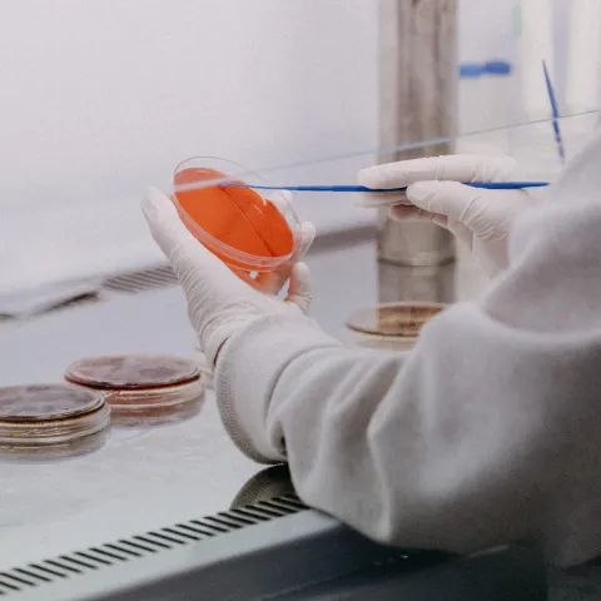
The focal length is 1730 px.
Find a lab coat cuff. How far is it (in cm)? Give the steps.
Position in the image: (261, 378)
Opposite edges: (236, 445), (283, 316)
Span in the image = sqrt((283 - 236)**2 + (445 - 316)**2) = 137 px
Actual span ~ 7.8 cm
Distance = focal length * actual span / span in the image = 1730 * 7.8 / 137 = 98.5 cm
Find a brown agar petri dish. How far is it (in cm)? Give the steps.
Position in the image: (143, 386)
Opposite edges: (65, 373), (203, 396)
Span in the image = sqrt((203 - 65)**2 + (396 - 373)**2) = 140 px
Actual span ~ 8.8 cm
Distance = focal length * actual span / span in the image = 1730 * 8.8 / 140 = 108.7 cm
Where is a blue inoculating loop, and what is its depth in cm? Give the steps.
Position in the image: (392, 189)
Opposite edges: (219, 184), (547, 184)
Span in the image = 547 - 219 = 328 px
Actual span ~ 22.1 cm
Distance = focal length * actual span / span in the image = 1730 * 22.1 / 328 = 116.6 cm
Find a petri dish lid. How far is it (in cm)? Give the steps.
Position in the image: (133, 372)
Opposite edges: (65, 373), (199, 371)
Span in the image = sqrt((199 - 65)**2 + (373 - 371)**2) = 134 px
Actual span ~ 8.6 cm
Distance = focal length * actual span / span in the image = 1730 * 8.6 / 134 = 111.0 cm
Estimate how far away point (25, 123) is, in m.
1.40
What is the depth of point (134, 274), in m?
1.46
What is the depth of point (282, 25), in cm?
155.7
